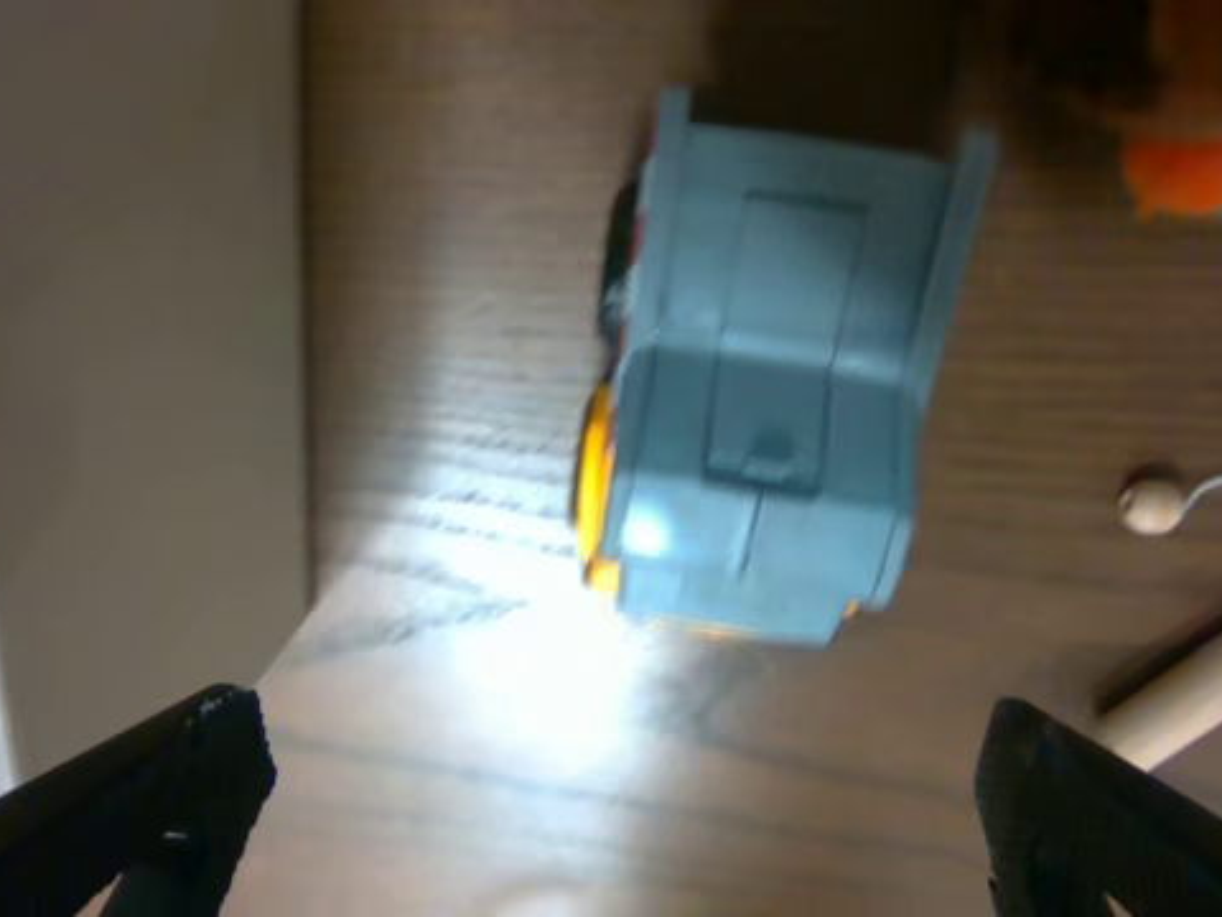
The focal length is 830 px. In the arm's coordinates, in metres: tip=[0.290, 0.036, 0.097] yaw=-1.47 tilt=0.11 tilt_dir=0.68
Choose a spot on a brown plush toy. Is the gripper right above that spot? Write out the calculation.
Brown plush toy: pixel (1205, 75)
Going straight down, the gripper lands at: (626, 598)
Gap right in the image ≈ 0.079 m
Gap up in the image ≈ 0.077 m
Image right, in the arm's axes = (cos(yaw), sin(yaw)) = (cos(-1.47), sin(-1.47)) = (0.101, -0.995)
Image up, in the arm's axes = (-sin(yaw), cos(yaw)) = (0.995, 0.101)
Move = gap right * image right + gap up * image up = 0.079 * (0.101, -0.995) + 0.077 * (0.995, 0.101) = (0.085, -0.071) m
Target = tip + move = (0.290, 0.036) + (0.085, -0.071) = (0.375, -0.035) m
Length of the move = sqrt(0.085^2 + (-0.071)^2) = 0.111 m
Lined up (within 0.02 m)? 0.111 >= 0.02, so no
